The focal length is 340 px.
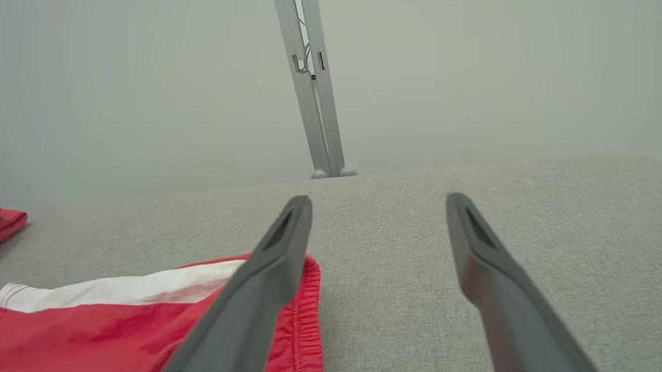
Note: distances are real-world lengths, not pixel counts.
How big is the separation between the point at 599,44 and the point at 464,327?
66.5 cm

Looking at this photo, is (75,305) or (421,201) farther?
(421,201)

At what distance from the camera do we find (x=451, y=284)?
268 mm

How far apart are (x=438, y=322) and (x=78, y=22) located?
0.88 m

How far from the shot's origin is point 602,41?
0.58m

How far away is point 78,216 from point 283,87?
42.0 cm

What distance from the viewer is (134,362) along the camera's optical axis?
24.8cm

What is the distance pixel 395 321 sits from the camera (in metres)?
0.25

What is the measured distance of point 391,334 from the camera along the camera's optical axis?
0.794ft

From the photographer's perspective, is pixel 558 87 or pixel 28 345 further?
pixel 558 87

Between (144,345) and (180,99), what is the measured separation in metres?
0.62

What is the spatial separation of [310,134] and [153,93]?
353 mm

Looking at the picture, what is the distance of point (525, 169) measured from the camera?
0.41 metres

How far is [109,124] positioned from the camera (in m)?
0.82

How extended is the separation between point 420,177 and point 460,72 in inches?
13.25

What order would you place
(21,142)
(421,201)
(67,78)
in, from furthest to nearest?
(21,142)
(67,78)
(421,201)

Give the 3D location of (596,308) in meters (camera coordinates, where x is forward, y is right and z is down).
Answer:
(0.226, 0.193, 0.090)

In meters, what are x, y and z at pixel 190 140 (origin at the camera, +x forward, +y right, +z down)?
(0.814, -0.325, -0.105)

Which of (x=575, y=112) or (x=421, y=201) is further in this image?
(x=575, y=112)

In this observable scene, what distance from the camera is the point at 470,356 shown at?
217 mm

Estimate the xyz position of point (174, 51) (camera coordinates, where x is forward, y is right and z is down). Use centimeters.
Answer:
(71.6, -32.1, -27.8)

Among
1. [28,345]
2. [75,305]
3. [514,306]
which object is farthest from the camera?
[75,305]

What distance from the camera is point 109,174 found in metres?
0.89
